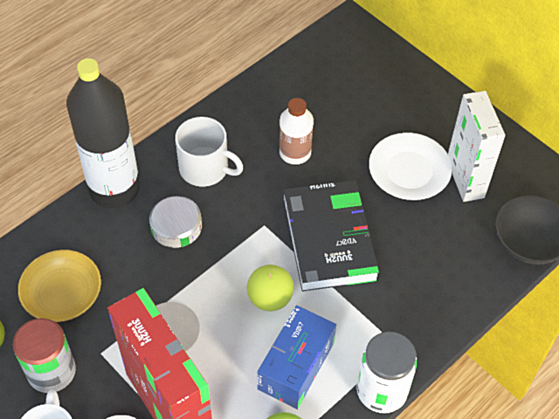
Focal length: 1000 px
How far is the mug at (201, 143) to the jar at (386, 372)? Use metres.

0.58 meters

Hey, which is nearer the camera, the mug at (201, 143) or the jar at (386, 372)?

the jar

What's the z-distance of the can at (44, 354) from the camera? Use metres.

1.43 meters

How far is it from the can at (44, 354) over to the book at (330, 236)? Use metres.

0.50 meters

Work out how far the point at (113, 182) is from the point at (414, 415). Use metres.

1.12 meters

Find the real distance, not the image one, between the point at (480, 198) and the point at (99, 84). Use metres.

0.68 meters

please estimate depth for the book at (330, 236)
Use metres.

1.64 meters

For this image, is the camera closer to the point at (480, 198) or not, when compared with the point at (414, 415)? Write 1 for yes and 0 for no.

1

